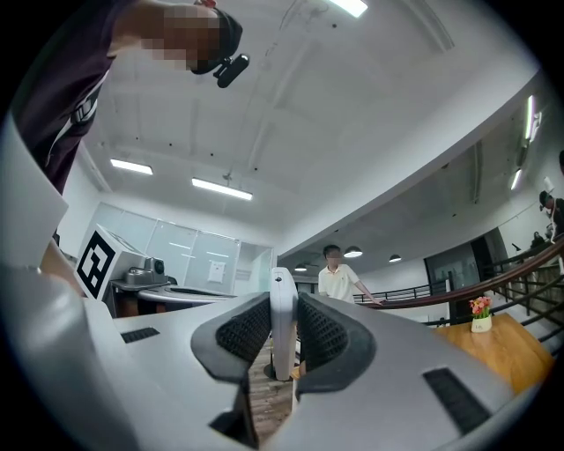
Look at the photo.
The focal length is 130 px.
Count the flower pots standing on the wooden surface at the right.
One
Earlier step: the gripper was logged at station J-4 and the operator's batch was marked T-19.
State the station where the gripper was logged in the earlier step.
J-4
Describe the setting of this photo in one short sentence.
It is a large indoor space with a white ceiling, glass panels and a curved railing.
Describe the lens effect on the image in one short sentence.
The image has strong fisheye distortion with dark, rounded corners.
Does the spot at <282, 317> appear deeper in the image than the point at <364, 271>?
no
